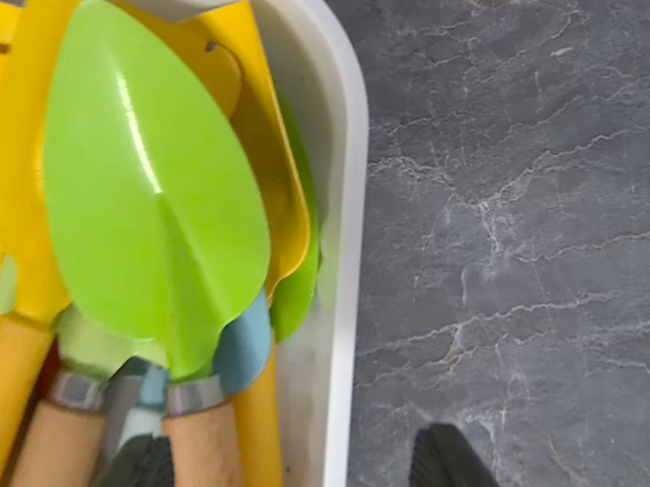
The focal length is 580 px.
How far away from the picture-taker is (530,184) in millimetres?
224

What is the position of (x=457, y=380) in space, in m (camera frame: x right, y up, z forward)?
(0.048, -0.046, 0.227)

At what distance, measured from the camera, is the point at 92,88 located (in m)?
0.15

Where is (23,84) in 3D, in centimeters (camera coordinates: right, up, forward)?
(-9.5, 4.7, 17.2)

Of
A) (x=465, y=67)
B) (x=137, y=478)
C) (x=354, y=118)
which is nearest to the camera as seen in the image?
(x=137, y=478)

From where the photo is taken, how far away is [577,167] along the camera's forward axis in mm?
224

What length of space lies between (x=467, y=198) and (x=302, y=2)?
10.3 centimetres

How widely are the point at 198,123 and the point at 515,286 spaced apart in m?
0.14

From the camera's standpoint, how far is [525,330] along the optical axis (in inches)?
8.94

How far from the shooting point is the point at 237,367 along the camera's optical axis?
0.615 ft

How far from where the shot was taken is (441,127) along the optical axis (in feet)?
0.73

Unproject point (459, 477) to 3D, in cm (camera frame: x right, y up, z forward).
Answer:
(1.8, -2.9, 8.6)

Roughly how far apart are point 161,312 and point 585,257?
15.6 centimetres

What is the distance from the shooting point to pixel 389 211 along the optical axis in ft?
0.73

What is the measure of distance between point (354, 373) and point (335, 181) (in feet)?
0.28

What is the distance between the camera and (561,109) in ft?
0.73

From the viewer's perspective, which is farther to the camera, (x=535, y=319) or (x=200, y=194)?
(x=535, y=319)

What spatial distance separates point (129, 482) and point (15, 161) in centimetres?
13.0

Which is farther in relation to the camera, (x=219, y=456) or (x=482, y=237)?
(x=482, y=237)

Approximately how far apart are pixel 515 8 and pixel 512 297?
0.341 ft

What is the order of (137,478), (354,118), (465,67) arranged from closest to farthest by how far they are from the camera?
(137,478)
(354,118)
(465,67)

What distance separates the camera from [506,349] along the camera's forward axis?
22.7cm

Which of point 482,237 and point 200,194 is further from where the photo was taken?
point 482,237
